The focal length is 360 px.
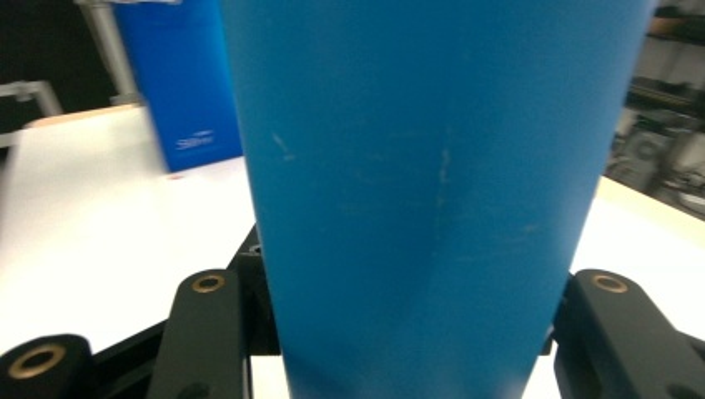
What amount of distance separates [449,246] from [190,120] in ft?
1.23

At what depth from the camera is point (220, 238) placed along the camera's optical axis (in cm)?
30.5

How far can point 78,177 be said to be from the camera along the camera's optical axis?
0.38 meters

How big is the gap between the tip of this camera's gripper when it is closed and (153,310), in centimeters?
20.7

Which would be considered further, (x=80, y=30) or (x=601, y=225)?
(x=80, y=30)

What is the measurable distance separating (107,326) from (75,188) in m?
0.20

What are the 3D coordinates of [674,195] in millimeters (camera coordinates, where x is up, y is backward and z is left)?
(15, -1368, -1229)

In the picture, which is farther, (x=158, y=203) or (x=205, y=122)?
(x=205, y=122)

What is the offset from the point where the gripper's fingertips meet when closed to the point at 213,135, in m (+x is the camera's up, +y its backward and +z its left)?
(0.075, -0.277, 0.158)

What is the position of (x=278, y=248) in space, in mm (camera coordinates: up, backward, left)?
(-8, -58, 12)

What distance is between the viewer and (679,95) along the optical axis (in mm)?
1399

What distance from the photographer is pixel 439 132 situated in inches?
1.68

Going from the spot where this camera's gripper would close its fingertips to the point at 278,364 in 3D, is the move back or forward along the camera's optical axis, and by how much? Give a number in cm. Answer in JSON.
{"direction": "forward", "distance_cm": 10.3}

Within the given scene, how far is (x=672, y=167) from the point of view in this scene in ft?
4.32

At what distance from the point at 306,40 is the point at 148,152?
45.1 cm

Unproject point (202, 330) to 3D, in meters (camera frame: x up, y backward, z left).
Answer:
(-0.022, -0.061, 0.025)

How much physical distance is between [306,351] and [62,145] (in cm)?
50.3

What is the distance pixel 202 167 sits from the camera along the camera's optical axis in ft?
1.31

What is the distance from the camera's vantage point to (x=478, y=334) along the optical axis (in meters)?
0.06

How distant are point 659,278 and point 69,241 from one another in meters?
0.47

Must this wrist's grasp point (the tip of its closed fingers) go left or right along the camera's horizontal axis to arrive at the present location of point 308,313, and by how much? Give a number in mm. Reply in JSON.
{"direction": "left", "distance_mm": 16}

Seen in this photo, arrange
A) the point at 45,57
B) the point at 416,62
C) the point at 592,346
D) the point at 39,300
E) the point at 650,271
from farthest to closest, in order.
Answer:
the point at 45,57 → the point at 650,271 → the point at 39,300 → the point at 592,346 → the point at 416,62

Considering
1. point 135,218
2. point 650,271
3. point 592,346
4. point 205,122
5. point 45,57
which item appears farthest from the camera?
point 45,57

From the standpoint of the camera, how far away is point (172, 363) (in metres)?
0.05

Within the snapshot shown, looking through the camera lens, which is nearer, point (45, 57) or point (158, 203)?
point (158, 203)

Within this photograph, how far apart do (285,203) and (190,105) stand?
0.36 m

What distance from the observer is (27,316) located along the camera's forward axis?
23.8 cm
